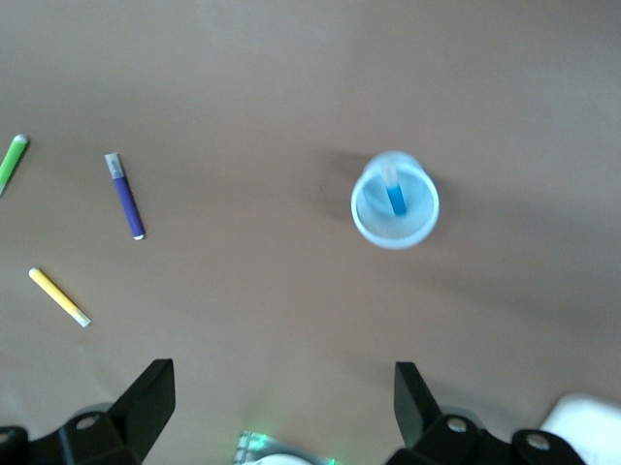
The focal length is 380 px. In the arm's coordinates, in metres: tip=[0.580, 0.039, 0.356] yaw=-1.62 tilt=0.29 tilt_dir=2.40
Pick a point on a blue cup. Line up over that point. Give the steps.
Blue cup: at (394, 199)
Where the gripper would land: (353, 190)
Error right in the image ≈ 0.052 m
Error up in the image ≈ 0.004 m
Image right, in the arm's axes = (cos(yaw), sin(yaw)) = (cos(-1.62), sin(-1.62)) = (-0.049, -0.999)
Image up, in the arm's axes = (-sin(yaw), cos(yaw)) = (0.999, -0.049)
Move = error right * image right + error up * image up = 0.052 * (-0.049, -0.999) + 0.004 * (0.999, -0.049) = (0.001, -0.052) m
Goal = tip + move = (0.580, 0.039) + (0.001, -0.052) = (0.581, -0.013) m
Length of the move = sqrt(0.001^2 + (-0.052)^2) = 0.052 m
Lined up to begin with (within 0.02 m)? 0.052 >= 0.02, so no
